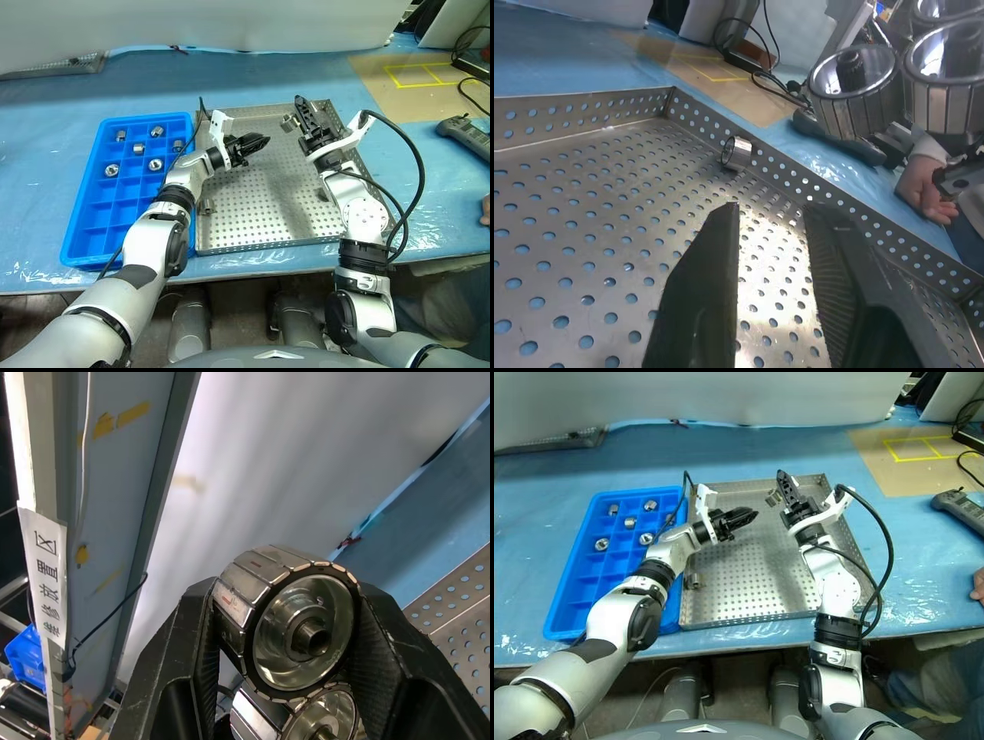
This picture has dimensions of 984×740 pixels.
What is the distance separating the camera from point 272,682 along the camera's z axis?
0.077 meters

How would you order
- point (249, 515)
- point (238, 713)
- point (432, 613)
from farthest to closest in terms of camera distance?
point (249, 515)
point (432, 613)
point (238, 713)

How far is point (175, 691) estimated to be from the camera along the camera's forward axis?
0.060 metres

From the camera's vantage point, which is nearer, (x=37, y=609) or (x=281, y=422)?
(x=37, y=609)

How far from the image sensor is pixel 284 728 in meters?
0.084

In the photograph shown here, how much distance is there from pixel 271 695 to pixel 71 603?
468 mm

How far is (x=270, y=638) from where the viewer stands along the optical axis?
0.074 m

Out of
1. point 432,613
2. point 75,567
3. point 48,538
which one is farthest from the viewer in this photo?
point 75,567

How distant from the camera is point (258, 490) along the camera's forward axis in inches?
28.53

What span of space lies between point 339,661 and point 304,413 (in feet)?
1.931

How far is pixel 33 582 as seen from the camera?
0.420 meters

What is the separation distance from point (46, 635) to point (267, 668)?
553 mm

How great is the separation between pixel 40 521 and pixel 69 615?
7.51 inches

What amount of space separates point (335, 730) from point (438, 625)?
274 millimetres

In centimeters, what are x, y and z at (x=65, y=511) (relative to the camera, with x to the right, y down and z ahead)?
(-20.1, -5.0, 34.7)

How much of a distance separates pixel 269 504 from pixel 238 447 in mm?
149

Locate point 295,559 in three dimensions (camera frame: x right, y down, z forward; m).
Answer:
(0.013, 0.001, 0.077)

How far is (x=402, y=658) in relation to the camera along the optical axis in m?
0.061

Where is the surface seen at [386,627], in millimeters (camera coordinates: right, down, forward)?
(31, 16, 68)

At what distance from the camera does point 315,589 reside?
0.076 m

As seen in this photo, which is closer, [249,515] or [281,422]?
[281,422]

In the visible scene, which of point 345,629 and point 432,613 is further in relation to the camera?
point 432,613

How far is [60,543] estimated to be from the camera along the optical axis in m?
0.367
